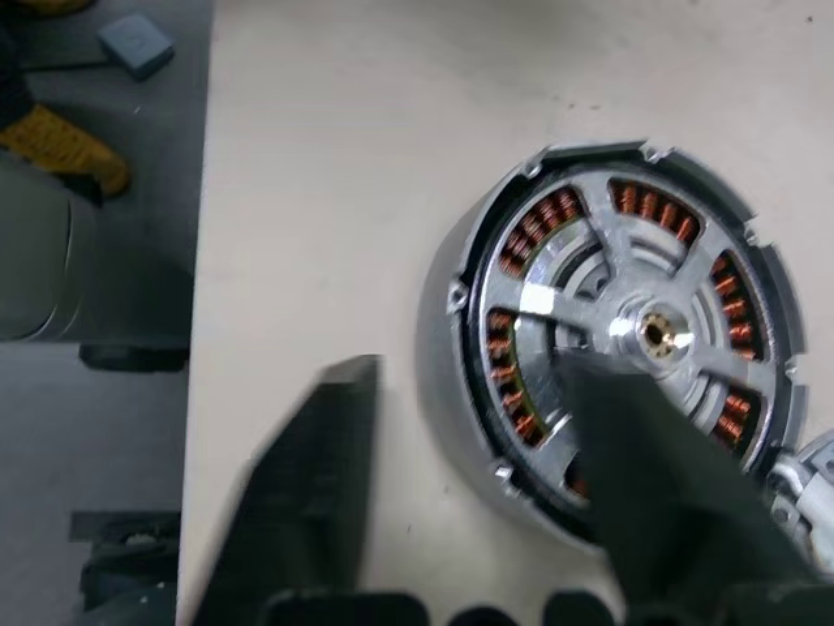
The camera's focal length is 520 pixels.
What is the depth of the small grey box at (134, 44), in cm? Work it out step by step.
Physical span: about 8.7 cm
Edges: (116, 63), (154, 25)
Span in the image = sqrt((154 - 116)^2 + (63 - 25)^2) = 54 px
Depth = focal length * physical span / span in the image = 520 * 8.7 / 54 = 83.8 cm
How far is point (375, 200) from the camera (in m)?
0.124
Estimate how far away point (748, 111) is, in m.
0.168
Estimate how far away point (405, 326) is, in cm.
12.0
